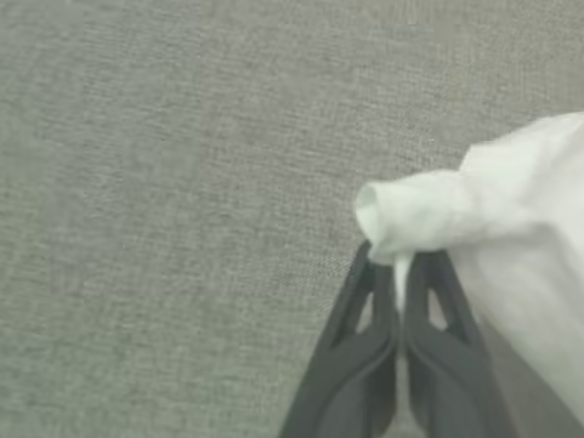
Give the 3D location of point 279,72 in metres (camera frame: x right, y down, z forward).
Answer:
(-0.004, -0.051, 0.212)

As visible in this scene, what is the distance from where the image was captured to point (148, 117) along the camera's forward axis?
20.3cm

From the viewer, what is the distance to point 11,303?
17.4 cm

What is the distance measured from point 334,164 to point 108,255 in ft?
0.228

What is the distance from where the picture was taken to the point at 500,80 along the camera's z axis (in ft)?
0.678

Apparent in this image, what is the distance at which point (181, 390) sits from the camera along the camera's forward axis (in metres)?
0.160

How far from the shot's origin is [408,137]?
7.69 inches

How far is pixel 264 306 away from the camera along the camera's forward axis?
0.170 metres

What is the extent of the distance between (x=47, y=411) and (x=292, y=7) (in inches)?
6.13

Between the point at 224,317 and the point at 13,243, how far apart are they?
62 millimetres

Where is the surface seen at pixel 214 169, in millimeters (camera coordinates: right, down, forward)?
(-23, -15, 192)

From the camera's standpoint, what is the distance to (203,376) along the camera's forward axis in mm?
162

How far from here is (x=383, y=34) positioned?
0.221 meters

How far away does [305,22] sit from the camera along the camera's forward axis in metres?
0.224

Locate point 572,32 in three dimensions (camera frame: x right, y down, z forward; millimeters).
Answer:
(111, -76, 221)

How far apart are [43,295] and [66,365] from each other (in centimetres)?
2.1

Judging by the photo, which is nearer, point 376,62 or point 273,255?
point 273,255

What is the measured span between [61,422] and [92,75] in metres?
0.111

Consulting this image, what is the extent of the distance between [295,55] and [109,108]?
6.3 cm
